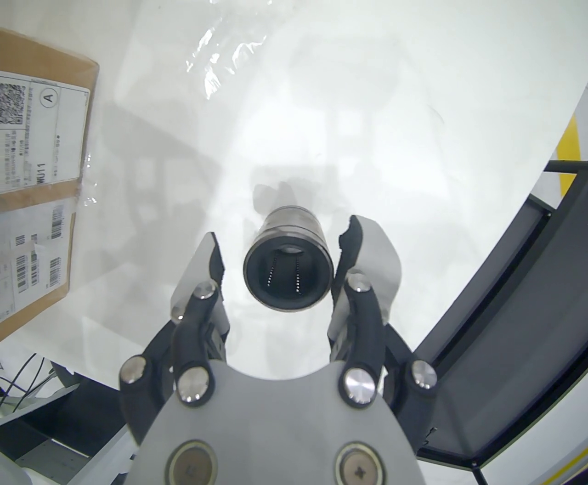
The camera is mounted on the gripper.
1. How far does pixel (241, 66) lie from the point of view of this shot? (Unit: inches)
5.8 inches
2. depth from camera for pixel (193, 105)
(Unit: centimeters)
16.0 centimeters
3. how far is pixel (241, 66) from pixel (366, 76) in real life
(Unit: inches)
3.4 inches
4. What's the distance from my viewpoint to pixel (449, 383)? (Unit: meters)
0.474 meters
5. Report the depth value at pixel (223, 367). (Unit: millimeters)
62 millimeters
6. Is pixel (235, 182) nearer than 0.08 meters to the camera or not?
nope
